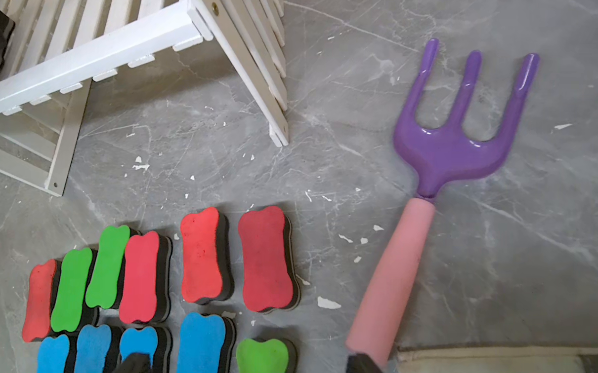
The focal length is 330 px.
the point at (442,159) depth (from camera):
9.9in
estimated depth of the point at (24,15):
10.4in
the point at (371,104) depth estimate:
11.5in
range the point at (371,104) to the point at (442,159):
2.8in
